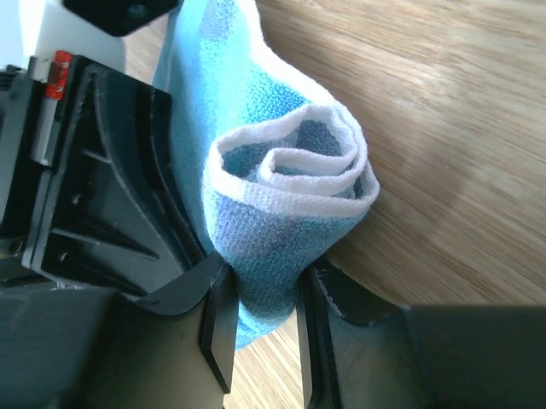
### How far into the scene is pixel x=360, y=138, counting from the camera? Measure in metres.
About 0.102 meters.

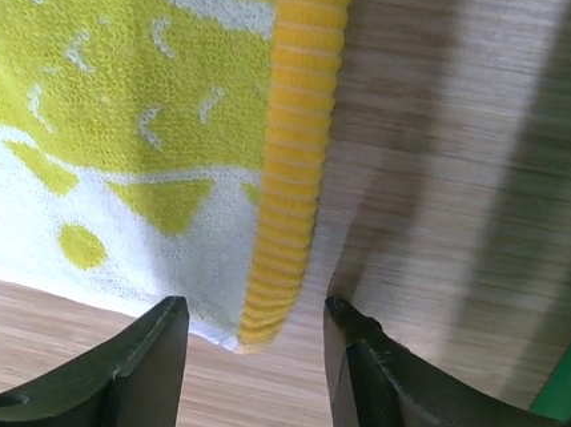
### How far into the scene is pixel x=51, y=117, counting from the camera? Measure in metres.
About 0.119 meters.

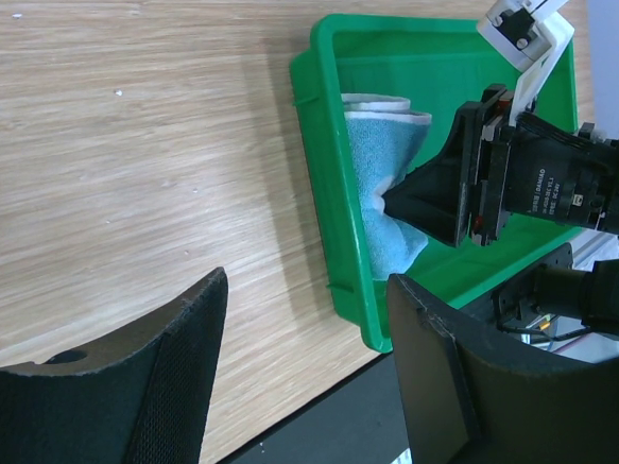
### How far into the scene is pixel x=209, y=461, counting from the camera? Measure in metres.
About 0.306 meters.

